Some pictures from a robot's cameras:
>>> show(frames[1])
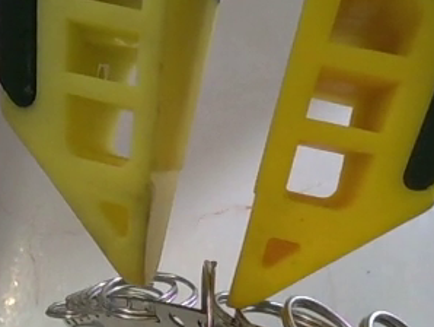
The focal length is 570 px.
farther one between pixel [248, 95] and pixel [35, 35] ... pixel [248, 95]
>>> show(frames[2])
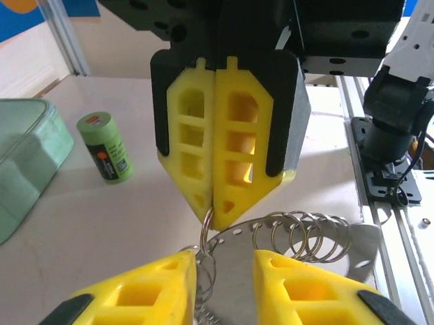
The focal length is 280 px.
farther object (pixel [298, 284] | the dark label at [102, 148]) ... the dark label at [102, 148]
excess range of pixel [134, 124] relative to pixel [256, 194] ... 46.9 cm
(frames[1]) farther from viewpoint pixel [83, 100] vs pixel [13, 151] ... pixel [13, 151]
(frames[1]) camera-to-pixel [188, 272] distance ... 25.4 cm
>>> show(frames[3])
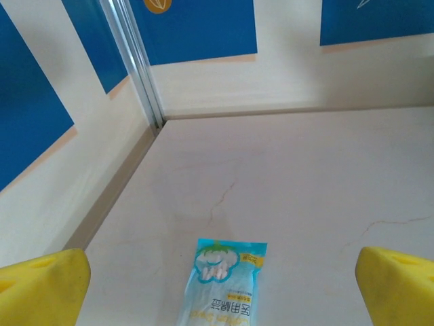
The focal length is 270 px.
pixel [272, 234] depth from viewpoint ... 36.2 cm
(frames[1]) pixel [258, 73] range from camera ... 31.7 cm
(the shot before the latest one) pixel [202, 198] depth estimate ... 10.8 cm
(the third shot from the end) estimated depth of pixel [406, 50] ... 7.7 cm
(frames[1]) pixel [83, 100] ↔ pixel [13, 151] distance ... 23.6 cm
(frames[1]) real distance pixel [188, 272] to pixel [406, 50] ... 19.1 cm
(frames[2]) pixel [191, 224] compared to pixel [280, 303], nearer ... pixel [280, 303]
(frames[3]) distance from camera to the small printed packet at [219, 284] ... 30.2 cm
